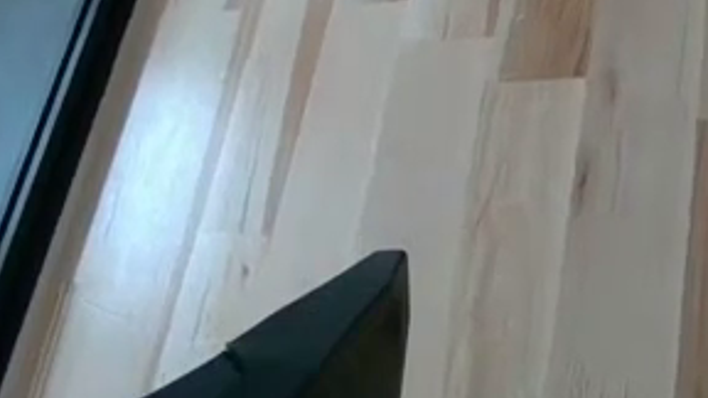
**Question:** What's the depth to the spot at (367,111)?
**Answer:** ~35.3 cm.

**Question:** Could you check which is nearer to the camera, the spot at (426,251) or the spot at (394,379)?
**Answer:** The spot at (394,379).

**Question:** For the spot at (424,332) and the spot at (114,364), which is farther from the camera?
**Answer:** The spot at (114,364).

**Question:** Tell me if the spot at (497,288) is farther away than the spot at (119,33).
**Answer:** No.

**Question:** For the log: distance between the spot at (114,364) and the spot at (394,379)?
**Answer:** ~31.1 cm.

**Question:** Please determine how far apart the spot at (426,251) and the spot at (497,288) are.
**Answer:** ~3.5 cm.

